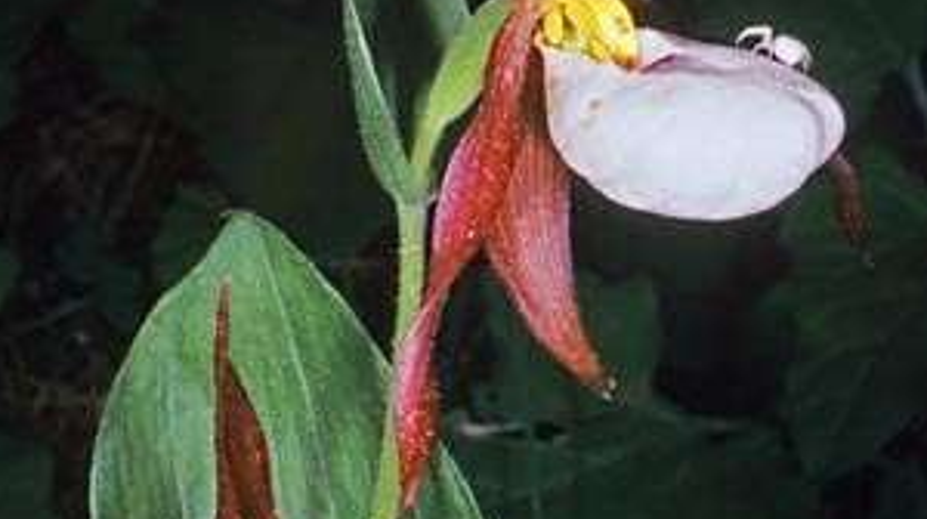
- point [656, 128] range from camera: 288 mm.
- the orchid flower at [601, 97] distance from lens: 294 mm.
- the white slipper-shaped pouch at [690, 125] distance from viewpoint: 287 mm.
